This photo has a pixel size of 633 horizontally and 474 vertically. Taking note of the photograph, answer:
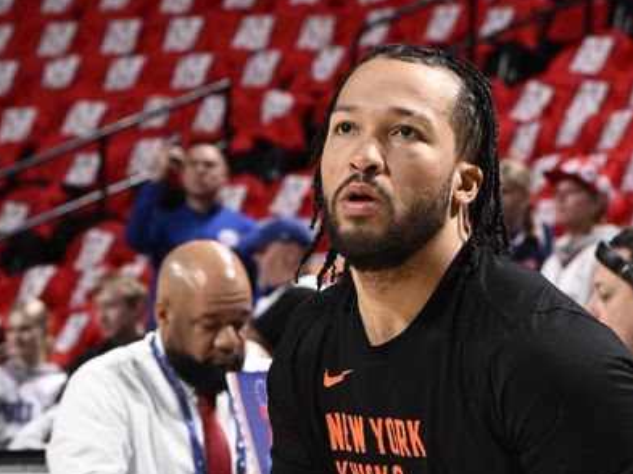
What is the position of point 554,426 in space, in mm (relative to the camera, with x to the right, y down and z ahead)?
(296, 235, 5292)

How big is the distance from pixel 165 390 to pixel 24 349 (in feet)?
35.4

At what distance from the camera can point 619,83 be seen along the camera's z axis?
82.5 ft

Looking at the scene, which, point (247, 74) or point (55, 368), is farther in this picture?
point (247, 74)

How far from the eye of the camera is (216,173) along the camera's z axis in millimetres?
18716

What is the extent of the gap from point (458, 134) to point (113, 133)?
21953mm

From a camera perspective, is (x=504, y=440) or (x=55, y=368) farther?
(x=55, y=368)

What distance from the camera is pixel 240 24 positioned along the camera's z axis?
31416 mm

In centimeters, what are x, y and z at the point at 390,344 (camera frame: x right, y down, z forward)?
(10, 14, 571)

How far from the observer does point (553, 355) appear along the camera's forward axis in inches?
211

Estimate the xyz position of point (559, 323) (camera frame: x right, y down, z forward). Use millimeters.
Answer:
(313, 111, 5473)

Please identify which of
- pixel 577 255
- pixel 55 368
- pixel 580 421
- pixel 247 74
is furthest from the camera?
pixel 247 74

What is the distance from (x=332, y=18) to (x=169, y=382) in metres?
20.8

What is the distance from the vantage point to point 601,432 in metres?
5.28

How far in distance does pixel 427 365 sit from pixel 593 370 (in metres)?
0.32

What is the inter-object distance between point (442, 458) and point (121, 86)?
1018 inches

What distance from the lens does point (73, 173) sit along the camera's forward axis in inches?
1166

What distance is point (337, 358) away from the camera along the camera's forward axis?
231 inches

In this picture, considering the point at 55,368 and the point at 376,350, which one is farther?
the point at 55,368

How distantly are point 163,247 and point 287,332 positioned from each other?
13.0 meters

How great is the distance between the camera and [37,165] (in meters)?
30.0

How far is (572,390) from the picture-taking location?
530 cm

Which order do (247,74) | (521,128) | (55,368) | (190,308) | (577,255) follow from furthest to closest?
(247,74) → (521,128) → (55,368) → (577,255) → (190,308)
